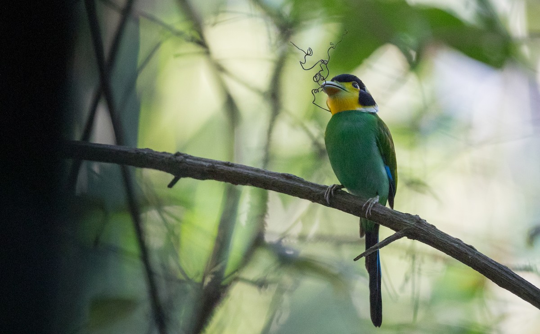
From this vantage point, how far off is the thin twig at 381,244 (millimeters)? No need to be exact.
543mm.
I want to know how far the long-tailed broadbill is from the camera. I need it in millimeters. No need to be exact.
654mm.
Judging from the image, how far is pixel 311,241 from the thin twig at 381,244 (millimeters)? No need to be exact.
163mm.
